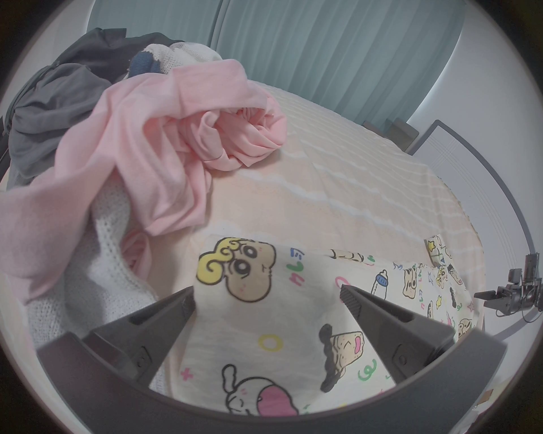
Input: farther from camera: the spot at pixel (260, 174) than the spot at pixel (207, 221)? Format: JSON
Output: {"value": true}
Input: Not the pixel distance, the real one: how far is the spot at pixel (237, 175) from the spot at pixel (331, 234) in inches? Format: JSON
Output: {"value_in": 4.6}
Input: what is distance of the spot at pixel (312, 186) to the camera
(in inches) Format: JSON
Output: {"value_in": 7.1}
